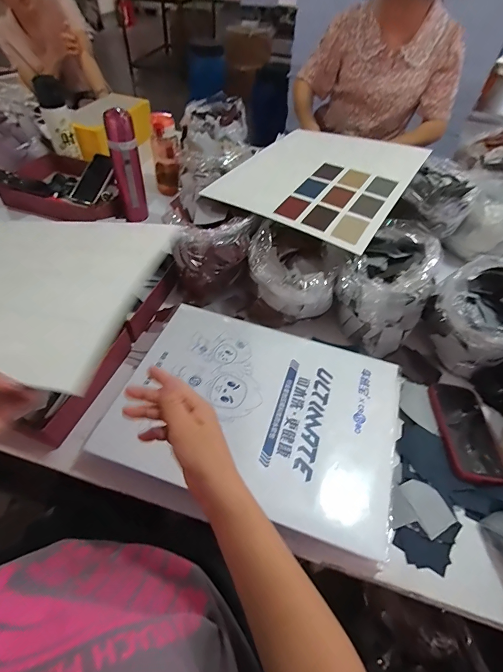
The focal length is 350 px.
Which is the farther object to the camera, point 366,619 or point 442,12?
point 442,12

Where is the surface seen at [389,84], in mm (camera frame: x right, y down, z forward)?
(444, -807, 1129)

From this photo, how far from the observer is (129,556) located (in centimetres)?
38.1

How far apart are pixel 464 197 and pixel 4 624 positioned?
908 mm

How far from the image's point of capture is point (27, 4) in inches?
45.07

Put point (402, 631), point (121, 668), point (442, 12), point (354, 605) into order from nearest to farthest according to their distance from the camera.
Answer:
point (121, 668) → point (402, 631) → point (354, 605) → point (442, 12)

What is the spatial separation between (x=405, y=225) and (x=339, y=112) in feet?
2.749

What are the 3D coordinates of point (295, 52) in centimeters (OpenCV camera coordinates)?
(24.6, -157.2, 194.4)

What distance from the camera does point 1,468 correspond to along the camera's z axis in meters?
1.158

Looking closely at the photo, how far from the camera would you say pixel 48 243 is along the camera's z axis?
534mm

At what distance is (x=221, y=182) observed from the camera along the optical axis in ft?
2.485

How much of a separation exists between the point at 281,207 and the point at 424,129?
91.7cm

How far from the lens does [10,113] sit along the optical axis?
2.995 ft

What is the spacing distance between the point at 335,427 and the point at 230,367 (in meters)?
0.191

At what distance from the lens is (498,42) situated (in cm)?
167.8

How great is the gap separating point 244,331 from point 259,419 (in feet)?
0.600

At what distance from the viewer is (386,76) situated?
3.732 feet

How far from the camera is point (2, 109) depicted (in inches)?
34.91

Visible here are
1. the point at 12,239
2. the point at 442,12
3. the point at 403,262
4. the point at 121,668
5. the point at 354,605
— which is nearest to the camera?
the point at 121,668

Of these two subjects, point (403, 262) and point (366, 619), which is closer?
point (403, 262)

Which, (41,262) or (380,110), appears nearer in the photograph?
(41,262)

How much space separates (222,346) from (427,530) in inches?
15.84

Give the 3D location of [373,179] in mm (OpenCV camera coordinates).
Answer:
(255, -327, 733)
